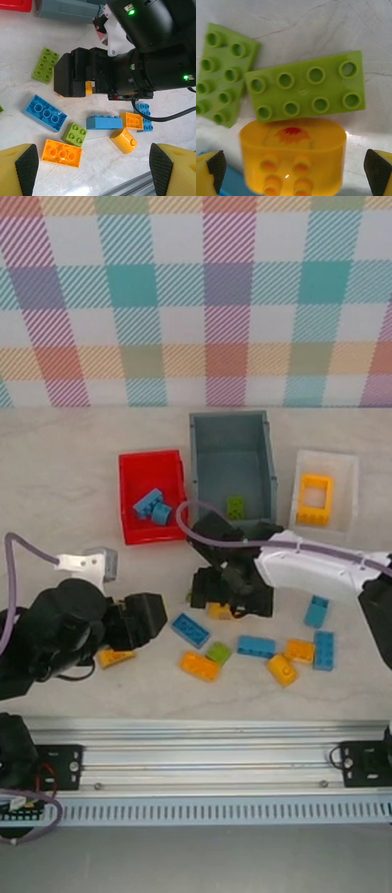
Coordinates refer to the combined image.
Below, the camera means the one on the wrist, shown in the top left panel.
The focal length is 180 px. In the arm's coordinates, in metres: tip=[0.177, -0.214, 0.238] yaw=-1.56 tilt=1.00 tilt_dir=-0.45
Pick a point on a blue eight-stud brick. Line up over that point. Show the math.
Blue eight-stud brick: at (45, 113)
Spot straight below the gripper: (5, 159)
Error right in the image ~ 0.048 m
Error up in the image ~ 0.069 m
Image right, in the arm's axes = (cos(yaw), sin(yaw)) = (cos(-1.56), sin(-1.56)) = (0.011, -1.000)
Image up, in the arm's axes = (-sin(yaw), cos(yaw)) = (1.000, 0.011)
Move = error right * image right + error up * image up = 0.048 * (0.011, -1.000) + 0.069 * (1.000, 0.011) = (0.070, -0.047) m
New position = tip + move = (0.177, -0.214) + (0.070, -0.047) = (0.247, -0.261) m
Distance to move = sqrt(0.070**2 + (-0.047)**2) = 0.084 m
Already lined up (within 0.02 m)? 0.084 >= 0.02, so no
